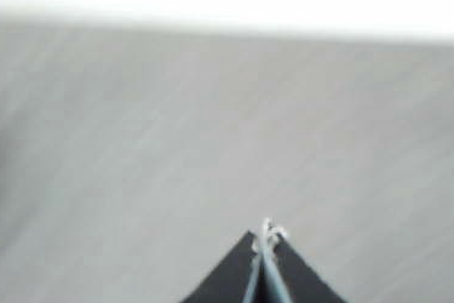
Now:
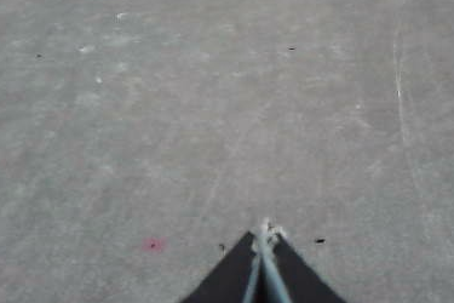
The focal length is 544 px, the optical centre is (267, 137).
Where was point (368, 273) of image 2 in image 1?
out of view
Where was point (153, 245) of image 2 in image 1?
out of view
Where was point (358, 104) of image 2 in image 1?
[369, 232]
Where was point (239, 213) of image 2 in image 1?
out of view
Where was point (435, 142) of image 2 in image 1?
[424, 283]
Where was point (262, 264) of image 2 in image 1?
on the gripper
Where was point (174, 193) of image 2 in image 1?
out of view
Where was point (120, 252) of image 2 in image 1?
out of view
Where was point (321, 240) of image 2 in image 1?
out of view
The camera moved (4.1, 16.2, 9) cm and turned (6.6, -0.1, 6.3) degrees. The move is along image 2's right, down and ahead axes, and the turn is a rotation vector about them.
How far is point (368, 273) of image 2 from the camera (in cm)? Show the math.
In image 1: out of view, so can't triangulate
Estimated depth ≈ 27.7 cm
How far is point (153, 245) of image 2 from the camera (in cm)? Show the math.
In image 1: out of view, so can't triangulate
Estimated depth ≈ 29.4 cm
